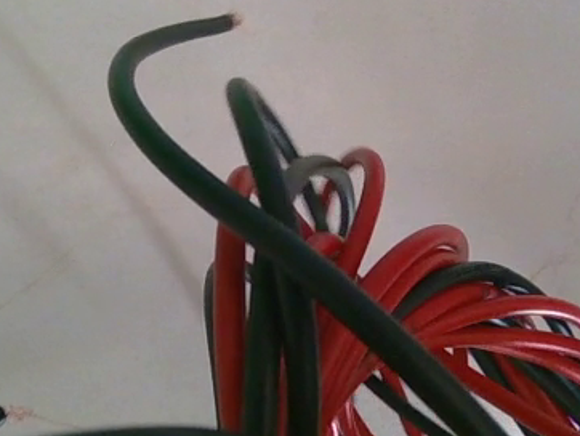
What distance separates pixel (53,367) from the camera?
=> ~15.4 cm
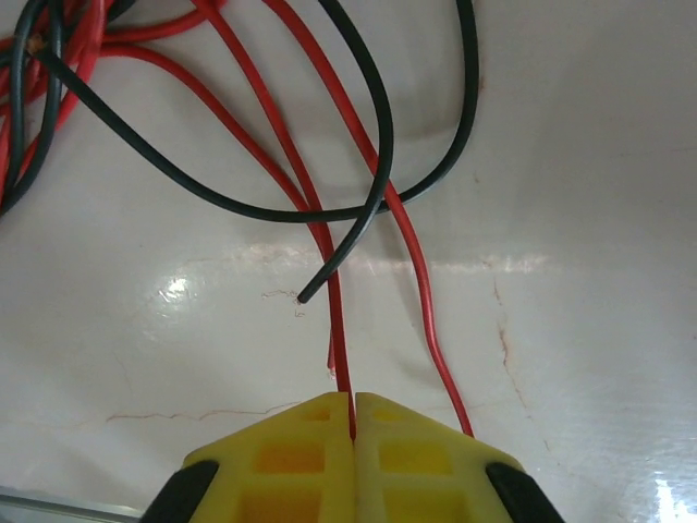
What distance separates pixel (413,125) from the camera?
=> ~10.9 cm
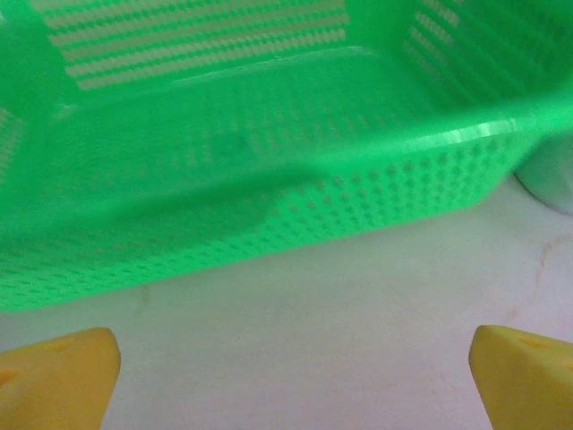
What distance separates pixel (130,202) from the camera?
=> ~10.0 cm
